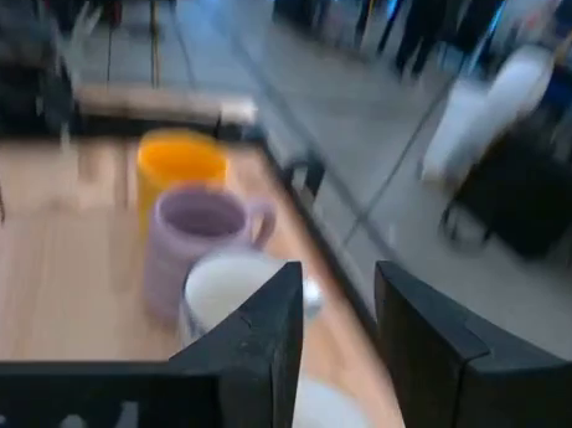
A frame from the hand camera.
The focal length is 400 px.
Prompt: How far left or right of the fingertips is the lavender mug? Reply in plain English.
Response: Looks like 10.3 cm left.

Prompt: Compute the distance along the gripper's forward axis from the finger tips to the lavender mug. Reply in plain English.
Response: Estimated 23.8 cm.

